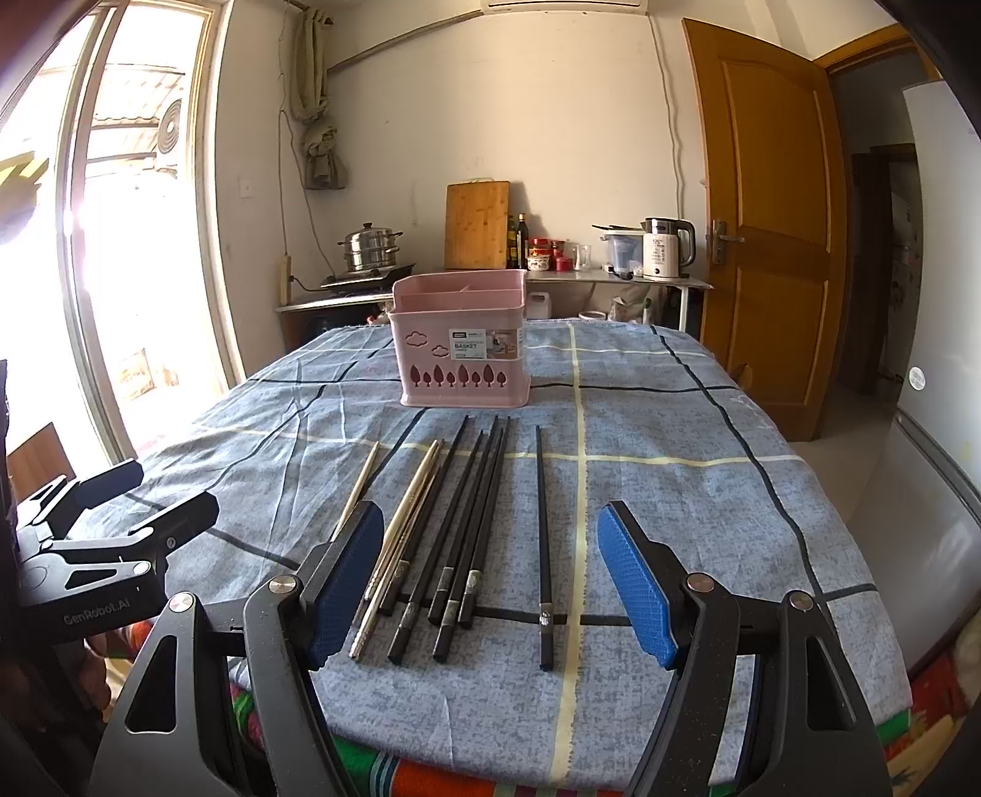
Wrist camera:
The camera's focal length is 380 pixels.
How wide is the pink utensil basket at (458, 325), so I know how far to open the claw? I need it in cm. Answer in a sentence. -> Measured across, the pink utensil basket at (458, 325) comes to 14.1 cm.
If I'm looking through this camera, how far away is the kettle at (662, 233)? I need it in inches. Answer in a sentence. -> The depth of the kettle at (662, 233) is 45.4 in.
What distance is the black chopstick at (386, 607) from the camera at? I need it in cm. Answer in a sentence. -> The estimated depth of the black chopstick at (386, 607) from the camera is 19.3 cm.
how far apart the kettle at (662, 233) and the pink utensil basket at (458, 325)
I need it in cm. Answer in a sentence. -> The estimated distance from the pink utensil basket at (458, 325) to the kettle at (662, 233) is 115.3 cm.
